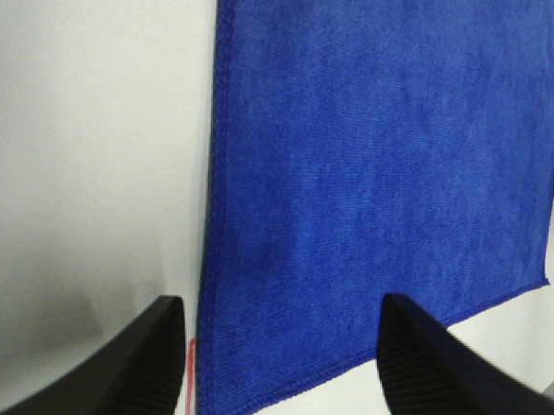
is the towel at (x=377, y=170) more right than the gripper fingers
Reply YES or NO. YES
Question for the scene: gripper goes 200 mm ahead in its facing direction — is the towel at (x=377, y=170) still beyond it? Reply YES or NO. NO
